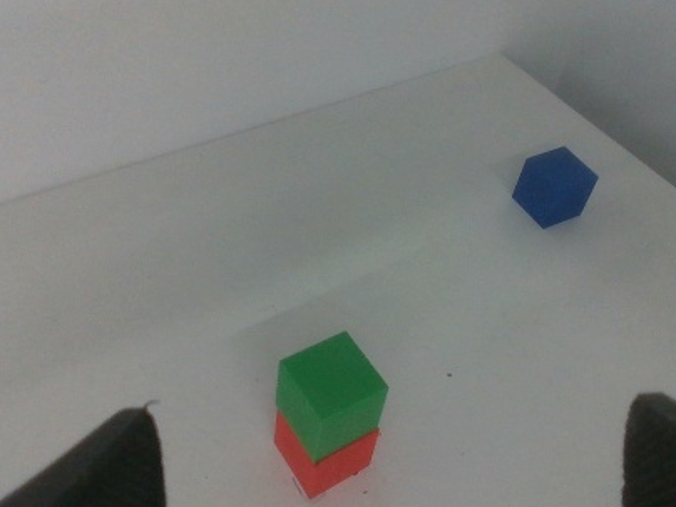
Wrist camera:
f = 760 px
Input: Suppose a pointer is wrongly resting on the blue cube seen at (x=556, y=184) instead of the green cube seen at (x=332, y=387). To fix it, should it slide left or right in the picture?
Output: left
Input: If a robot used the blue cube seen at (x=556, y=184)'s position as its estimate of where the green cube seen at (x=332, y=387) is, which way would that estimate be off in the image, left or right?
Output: right
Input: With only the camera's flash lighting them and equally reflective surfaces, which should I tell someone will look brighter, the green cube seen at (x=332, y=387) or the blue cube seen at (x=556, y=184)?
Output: the green cube
